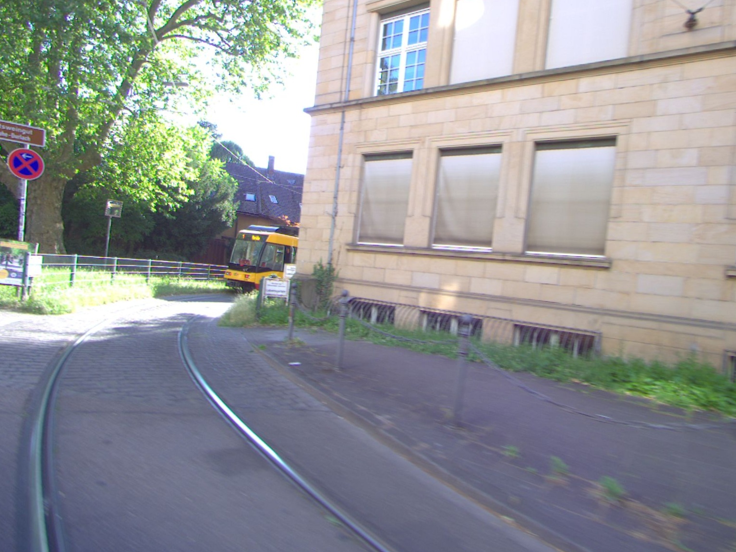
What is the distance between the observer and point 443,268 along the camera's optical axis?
1188 centimetres

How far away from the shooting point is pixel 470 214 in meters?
11.8

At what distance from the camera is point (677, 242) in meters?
8.72

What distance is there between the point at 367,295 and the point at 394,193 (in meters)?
2.85

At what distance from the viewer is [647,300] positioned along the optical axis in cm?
899

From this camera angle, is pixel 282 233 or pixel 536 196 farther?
pixel 282 233

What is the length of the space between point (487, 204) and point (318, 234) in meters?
5.45

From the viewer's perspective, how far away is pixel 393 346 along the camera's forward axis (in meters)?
8.72

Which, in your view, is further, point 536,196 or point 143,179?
point 143,179

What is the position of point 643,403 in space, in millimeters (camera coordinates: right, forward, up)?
(3595, 5887, -1601)

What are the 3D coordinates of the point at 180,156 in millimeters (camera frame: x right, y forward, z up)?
(-9721, 25762, 6005)

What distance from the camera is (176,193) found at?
25.7m

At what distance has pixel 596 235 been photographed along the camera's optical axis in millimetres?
9907

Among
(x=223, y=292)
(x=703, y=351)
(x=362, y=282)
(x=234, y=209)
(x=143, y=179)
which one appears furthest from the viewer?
(x=234, y=209)

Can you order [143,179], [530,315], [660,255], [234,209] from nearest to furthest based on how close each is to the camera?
[660,255], [530,315], [143,179], [234,209]

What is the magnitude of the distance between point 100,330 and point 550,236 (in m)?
9.15

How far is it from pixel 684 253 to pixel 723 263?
2.15 ft

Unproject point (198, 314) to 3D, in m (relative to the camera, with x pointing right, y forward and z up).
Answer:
(-4.45, 12.91, -0.97)

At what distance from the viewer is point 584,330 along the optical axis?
31.5 feet

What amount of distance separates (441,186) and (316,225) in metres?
4.30

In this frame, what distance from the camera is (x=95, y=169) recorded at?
22.6 meters

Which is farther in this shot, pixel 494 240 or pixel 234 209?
pixel 234 209

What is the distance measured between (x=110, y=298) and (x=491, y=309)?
9.85 meters
